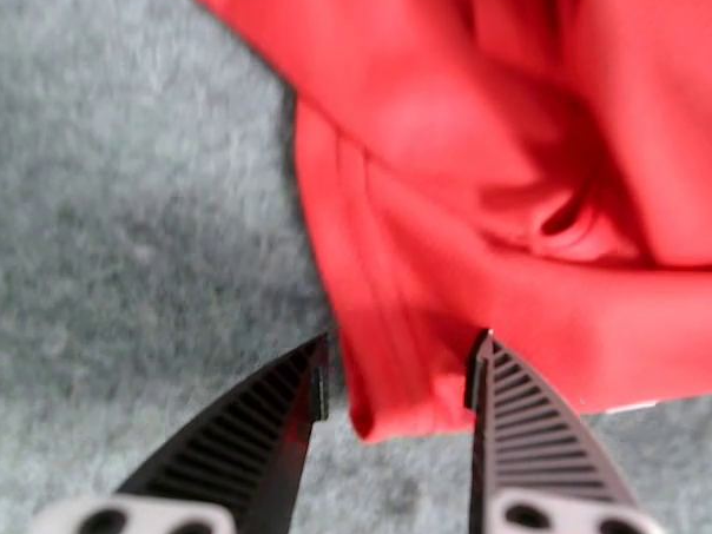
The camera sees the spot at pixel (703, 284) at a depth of 12.4 cm.
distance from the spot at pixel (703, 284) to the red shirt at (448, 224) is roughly 6.0 cm
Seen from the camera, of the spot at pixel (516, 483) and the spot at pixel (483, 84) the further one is the spot at pixel (483, 84).
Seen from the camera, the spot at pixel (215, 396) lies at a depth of 12.6 cm.
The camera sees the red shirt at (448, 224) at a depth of 12.4 cm.
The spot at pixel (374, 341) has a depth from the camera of 12.4 cm.
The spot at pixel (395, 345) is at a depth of 12.5 cm.
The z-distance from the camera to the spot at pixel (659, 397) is 13.0 cm.
